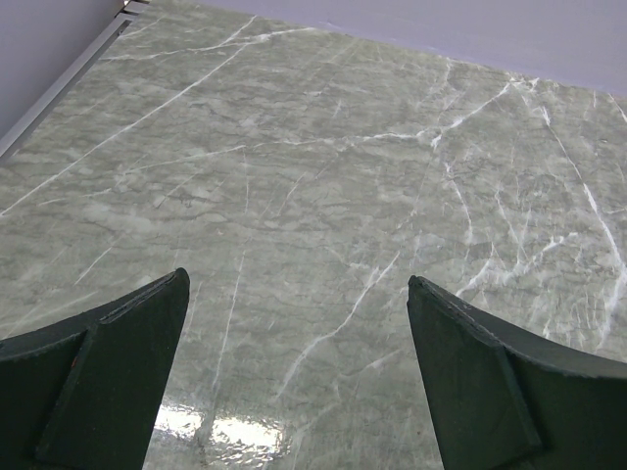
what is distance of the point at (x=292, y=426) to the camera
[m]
0.202 m
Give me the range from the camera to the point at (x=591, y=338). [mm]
256 mm
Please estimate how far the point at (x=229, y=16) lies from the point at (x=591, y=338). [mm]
454 mm
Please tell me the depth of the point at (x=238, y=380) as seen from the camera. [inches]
8.3 in
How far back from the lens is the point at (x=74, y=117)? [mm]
307 mm
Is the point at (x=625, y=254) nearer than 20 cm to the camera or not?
no
